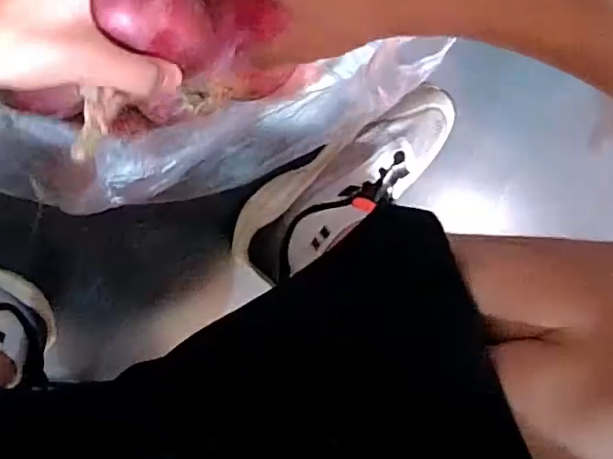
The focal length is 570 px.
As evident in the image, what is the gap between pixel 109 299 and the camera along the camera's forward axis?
60.2cm

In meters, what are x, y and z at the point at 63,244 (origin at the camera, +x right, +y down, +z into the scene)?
(-0.241, 0.019, 0.534)

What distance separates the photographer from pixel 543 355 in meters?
0.269

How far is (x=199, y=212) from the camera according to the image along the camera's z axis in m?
0.574

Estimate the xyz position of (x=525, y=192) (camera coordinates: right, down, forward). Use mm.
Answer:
(339, -42, 823)

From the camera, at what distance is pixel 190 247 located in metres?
0.600

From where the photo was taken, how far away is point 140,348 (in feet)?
2.183

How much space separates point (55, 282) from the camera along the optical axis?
0.557 meters

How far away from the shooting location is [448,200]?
30.76 inches

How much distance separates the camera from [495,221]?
82.4cm

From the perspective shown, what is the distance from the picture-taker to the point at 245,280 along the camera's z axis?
652 mm

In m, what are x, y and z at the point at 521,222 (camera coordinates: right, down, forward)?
(0.339, 0.001, 0.842)
